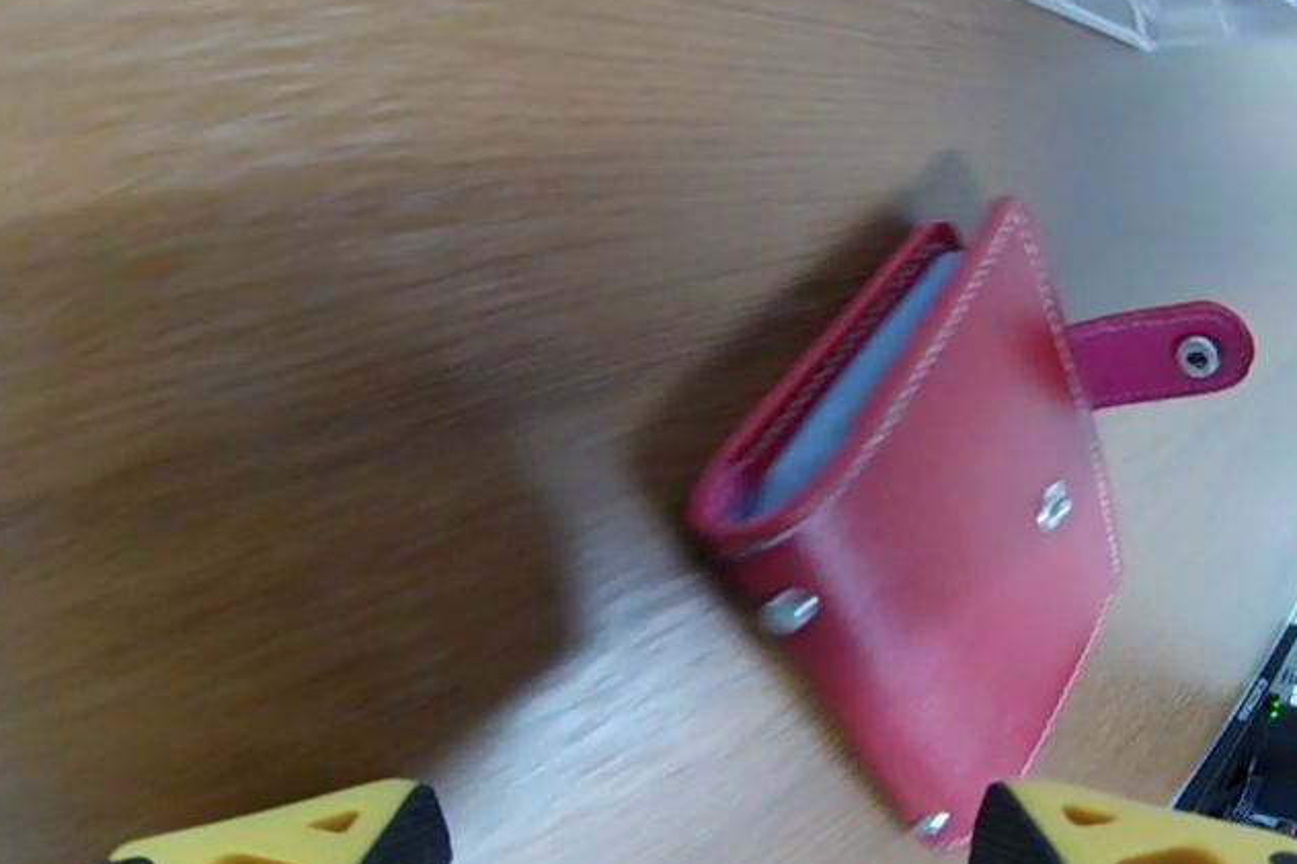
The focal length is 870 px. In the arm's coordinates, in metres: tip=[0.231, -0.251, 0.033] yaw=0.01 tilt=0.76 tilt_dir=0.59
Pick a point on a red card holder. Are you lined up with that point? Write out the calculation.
Red card holder: at (924, 526)
Spot straight below the gripper: (617, 731)
Error right in the picture ≈ 0.045 m
Error up in the picture ≈ 0.025 m
Picture right, in the arm's axes = (cos(yaw), sin(yaw)) = (cos(0.01), sin(0.01)) = (1.000, 0.010)
Picture up, in the arm's axes = (-sin(yaw), cos(yaw)) = (-0.010, 1.000)
Move = error right × picture right + error up × picture up = 0.045 × (1.000, 0.010) + 0.025 × (-0.010, 1.000) = (0.045, 0.025) m
New position = tip + move = (0.231, -0.251) + (0.045, 0.025) = (0.276, -0.226) m
Length of the move = √(0.045² + 0.025²) = 0.051 m
Lined up (within 0.02 m)? 0.051 ≥ 0.02, so no
